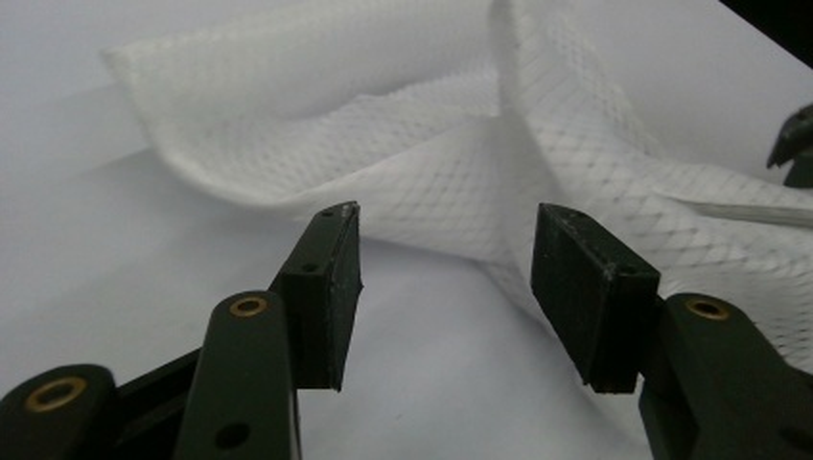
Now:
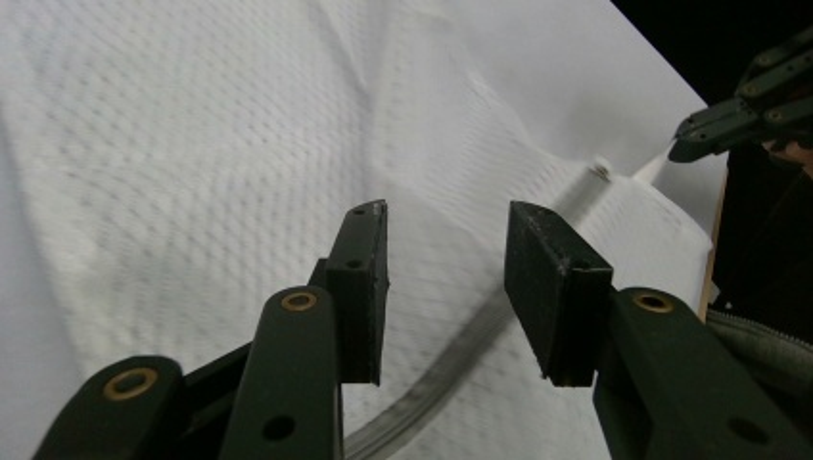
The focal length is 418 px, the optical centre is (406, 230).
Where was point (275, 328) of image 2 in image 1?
on the gripper
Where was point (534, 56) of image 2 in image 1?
[629, 93]
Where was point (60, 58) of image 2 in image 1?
[185, 182]
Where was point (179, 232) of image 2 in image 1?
hidden
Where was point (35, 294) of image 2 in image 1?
hidden
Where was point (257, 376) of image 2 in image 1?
on the gripper
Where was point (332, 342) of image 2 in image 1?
on the gripper
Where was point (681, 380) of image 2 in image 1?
on the gripper
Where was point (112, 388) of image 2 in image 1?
on the gripper
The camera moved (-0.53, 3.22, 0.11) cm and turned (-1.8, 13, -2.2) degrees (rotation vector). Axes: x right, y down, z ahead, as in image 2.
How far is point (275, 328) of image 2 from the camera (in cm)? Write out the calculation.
In image 1: it moves with the camera, so can't triangulate
Depth by eye ≈ 6.6 cm
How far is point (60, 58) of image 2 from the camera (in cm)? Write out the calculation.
In image 1: (185, 182)
Lens distortion: small
With the camera's turn undone = (185, 182) rotated by (1.8, -13, 2.2) degrees = (46, 147)
Shift in y = 147 − 58 = 89 px
Pixels from centre = 147 − 230 = -83 px
Depth = (focal length × move down − pixels from centre × move ahead) / shift = (418 × 3.22 − (-83) × 0.11) / 89 = (1345.96 − (-9.13)) / 89 = 1355.09 / 89 = 15.2 cm
